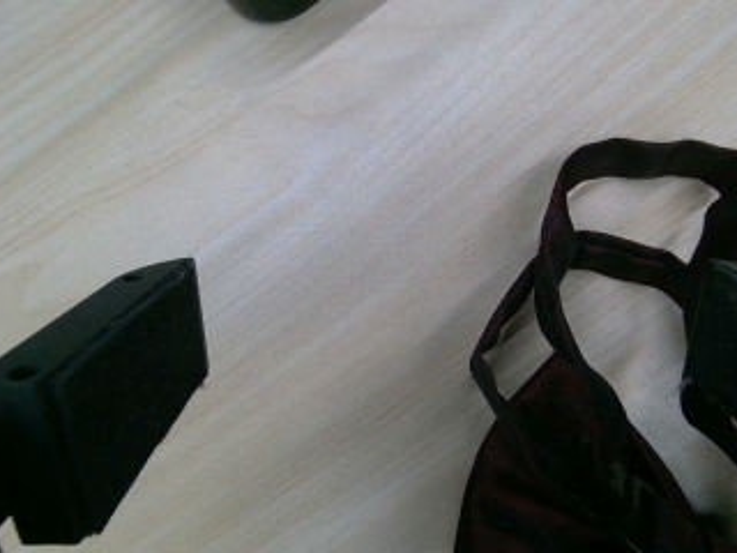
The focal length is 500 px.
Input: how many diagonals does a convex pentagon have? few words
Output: five diagonals
Input: Report the depth value at the looped strap near <604, 245>. I need it in metres. Roughly is fine.
Output: The picture puts the looped strap near <604, 245> at a depth of 0.12 m.
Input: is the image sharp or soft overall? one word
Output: soft
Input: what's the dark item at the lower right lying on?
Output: a pale wood-grain surface
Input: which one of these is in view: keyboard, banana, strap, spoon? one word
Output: strap
